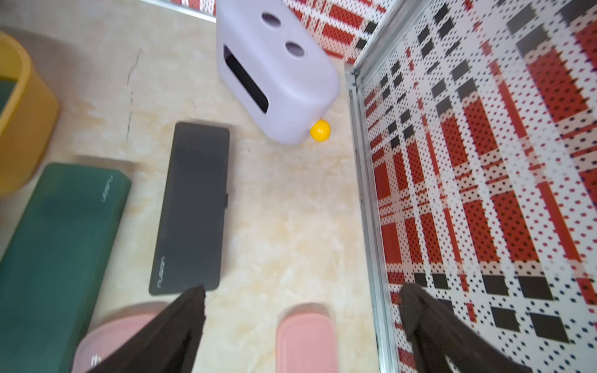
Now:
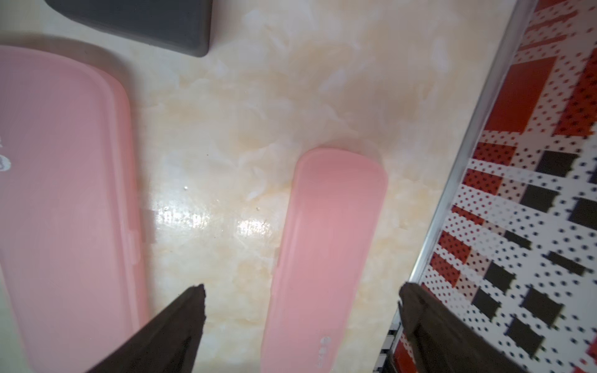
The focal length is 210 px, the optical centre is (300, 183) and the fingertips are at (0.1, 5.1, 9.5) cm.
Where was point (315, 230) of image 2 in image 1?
out of view
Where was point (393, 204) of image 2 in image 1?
[345, 340]
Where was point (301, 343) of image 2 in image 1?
out of view
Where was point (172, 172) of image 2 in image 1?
[196, 370]
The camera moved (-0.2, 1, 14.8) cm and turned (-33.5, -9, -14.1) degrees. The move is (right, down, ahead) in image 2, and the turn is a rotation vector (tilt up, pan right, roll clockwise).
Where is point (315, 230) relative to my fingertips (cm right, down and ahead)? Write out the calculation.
Same point in image 1: out of view, so can't triangulate
Estimated depth ≈ 17.7 cm
Right of the camera ≈ 1.3 cm
Down from the camera ≈ 3.7 cm
From the fingertips = (right, down, depth) - fingertips = (1.3, 3.7, 17.7) - (0.1, 5.1, 9.5) = (1.2, -1.4, 8.2) cm
If I closed now, would that point be between the fingertips? no
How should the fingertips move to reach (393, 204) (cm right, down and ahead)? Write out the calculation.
Same point in image 1: (345, 340)
Lens distortion: small, but non-square pixels can throw off triangulation
Estimated depth ≈ 19.4 cm
Right of the camera = (x - centre x) · depth / focal length = (393 - 300) · 19.4 / 210 = 8.6 cm
Down from the camera = (y - centre y) · depth / focal length = (204 - 183) · 19.4 / 210 = 1.9 cm
From the fingertips = (right, down, depth) - fingertips = (8.6, 1.9, 19.4) - (0.1, 5.1, 9.5) = (8.5, -3.2, 9.9) cm
If I closed now, would that point be between the fingertips? no
